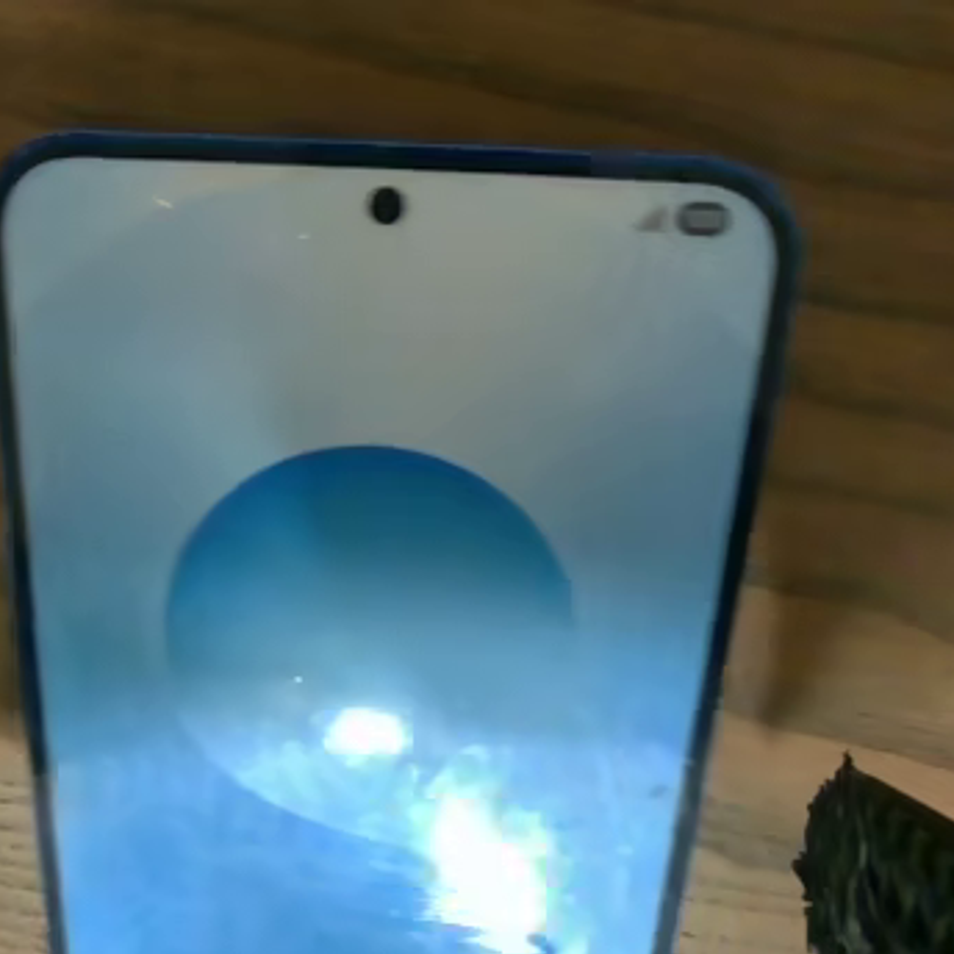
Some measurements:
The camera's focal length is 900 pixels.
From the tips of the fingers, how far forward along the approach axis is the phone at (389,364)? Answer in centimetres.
I'd say 1 centimetre.
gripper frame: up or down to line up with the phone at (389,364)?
It's up.
